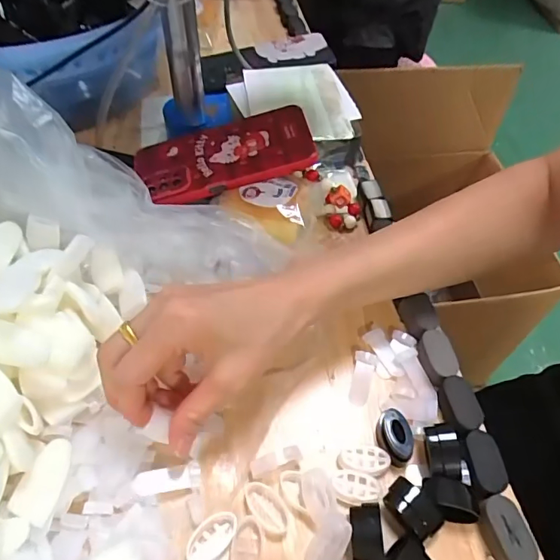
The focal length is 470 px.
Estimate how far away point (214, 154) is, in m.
0.424
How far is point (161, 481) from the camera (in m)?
0.281
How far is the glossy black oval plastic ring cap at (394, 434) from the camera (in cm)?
30.3
